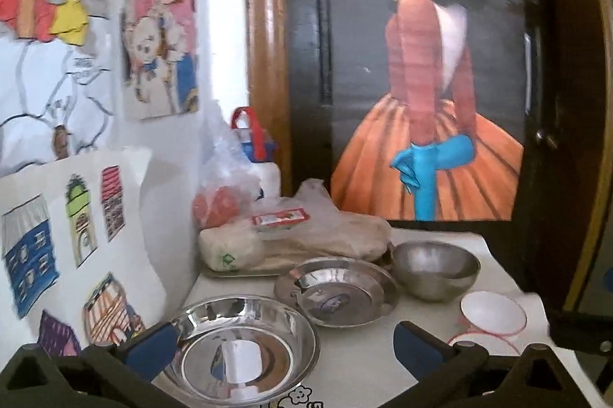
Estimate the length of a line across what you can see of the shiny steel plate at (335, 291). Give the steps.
Physical span ≈ 15.9 cm
Opposite edges: (274, 292), (399, 292)
Span in pixels = 399 − 274 = 125 px
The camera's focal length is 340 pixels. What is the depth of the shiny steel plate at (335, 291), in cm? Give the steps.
Distance from the camera = focal length × physical span ÷ span in pixels = 340 × 15.9 ÷ 125 = 43.2 cm
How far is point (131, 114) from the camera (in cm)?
29.4
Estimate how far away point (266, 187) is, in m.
0.557
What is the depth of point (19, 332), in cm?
14.8
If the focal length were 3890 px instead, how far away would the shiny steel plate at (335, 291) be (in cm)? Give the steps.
Distance from the camera = focal length × physical span ÷ span in pixels = 3890 × 15.9 ÷ 125 = 494.8 cm
